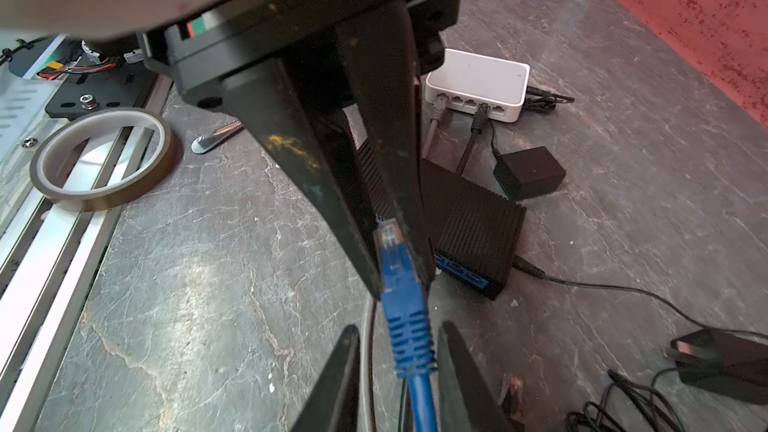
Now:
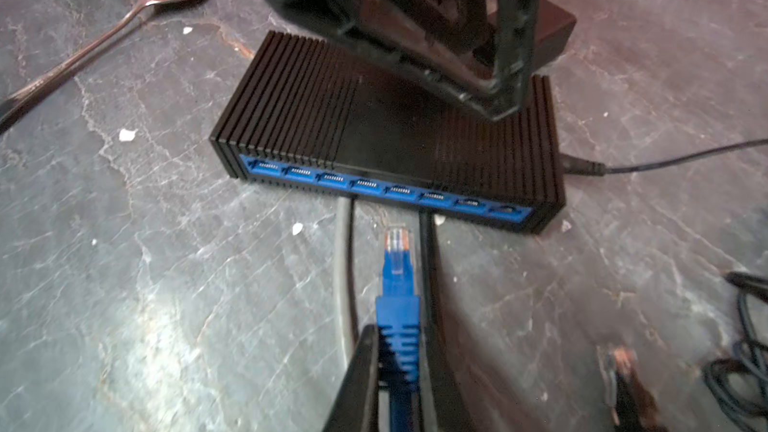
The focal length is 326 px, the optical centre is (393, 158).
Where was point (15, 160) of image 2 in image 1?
[225, 161]
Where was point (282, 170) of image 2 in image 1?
hidden
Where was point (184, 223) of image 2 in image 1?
[299, 224]
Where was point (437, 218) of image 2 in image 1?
[437, 269]
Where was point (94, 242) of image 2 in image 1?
[256, 219]
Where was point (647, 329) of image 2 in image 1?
[542, 380]
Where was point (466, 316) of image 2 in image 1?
[435, 330]
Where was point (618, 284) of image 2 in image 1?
[534, 349]
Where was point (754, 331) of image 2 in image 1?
[611, 409]
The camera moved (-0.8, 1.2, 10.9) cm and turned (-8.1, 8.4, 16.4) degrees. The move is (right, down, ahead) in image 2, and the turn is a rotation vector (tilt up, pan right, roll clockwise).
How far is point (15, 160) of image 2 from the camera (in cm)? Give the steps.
In image 1: (225, 161)
Lens distortion: small
Corrected for the turn = (225, 161) rotated by (8.1, -8.4, -16.4) degrees = (162, 173)
Parallax in x = 162 - 15 = 147 px
Pixels from centre = 162 - 393 = -231 px
Depth = (focal length * move right - pixels from centre * move ahead) / parallax = (326 * (-0.8) - (-231) * 10.9) / 147 = (-260.8 - (-2517.9)) / 147 = 2257.1 / 147 = 15.4 cm
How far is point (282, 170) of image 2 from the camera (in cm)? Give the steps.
In image 1: hidden, so can't triangulate
Depth by eye ~ 13.8 cm
